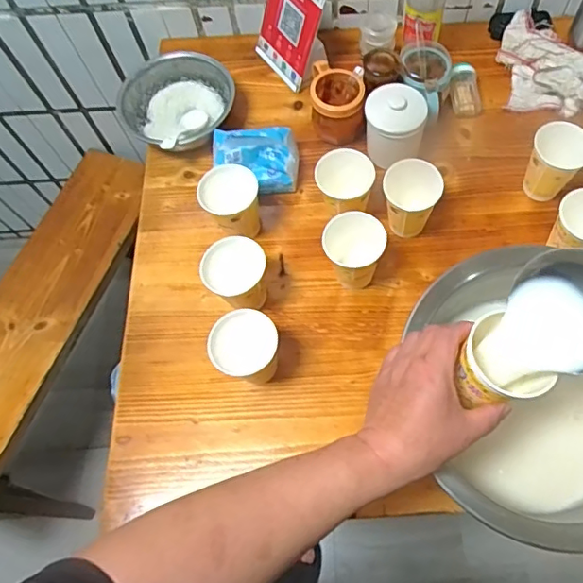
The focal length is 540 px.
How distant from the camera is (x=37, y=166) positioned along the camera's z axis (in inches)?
54.43

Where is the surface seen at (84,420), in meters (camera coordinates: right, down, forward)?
(-0.519, 0.322, 1.471)

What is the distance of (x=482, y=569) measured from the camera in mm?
1203

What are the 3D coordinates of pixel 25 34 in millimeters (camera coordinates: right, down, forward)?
(-477, -466, 989)

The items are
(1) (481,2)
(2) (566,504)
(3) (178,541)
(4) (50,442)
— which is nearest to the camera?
(3) (178,541)

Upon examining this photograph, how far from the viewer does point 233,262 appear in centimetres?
66.9

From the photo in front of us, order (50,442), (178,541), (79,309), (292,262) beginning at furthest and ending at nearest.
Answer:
(50,442), (79,309), (292,262), (178,541)

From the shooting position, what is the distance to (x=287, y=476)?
1.352 ft

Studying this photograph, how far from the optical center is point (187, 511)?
37.9 cm

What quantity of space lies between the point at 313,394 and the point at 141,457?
0.22 m

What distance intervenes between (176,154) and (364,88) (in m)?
0.31

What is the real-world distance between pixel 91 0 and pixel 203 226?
1.492ft

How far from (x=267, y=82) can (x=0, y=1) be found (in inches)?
18.42

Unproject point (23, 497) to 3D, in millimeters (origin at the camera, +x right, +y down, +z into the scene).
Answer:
(-497, 380, 1111)

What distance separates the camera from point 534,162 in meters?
0.71

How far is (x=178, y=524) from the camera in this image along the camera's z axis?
37.1cm

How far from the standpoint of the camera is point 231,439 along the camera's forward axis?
2.314 feet

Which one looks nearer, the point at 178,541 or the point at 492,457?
the point at 178,541

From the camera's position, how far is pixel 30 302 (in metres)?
1.14

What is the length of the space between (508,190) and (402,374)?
1.516ft

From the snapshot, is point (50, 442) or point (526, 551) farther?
point (50, 442)

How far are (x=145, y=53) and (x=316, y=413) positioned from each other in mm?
742

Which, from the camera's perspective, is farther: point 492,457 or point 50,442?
point 50,442
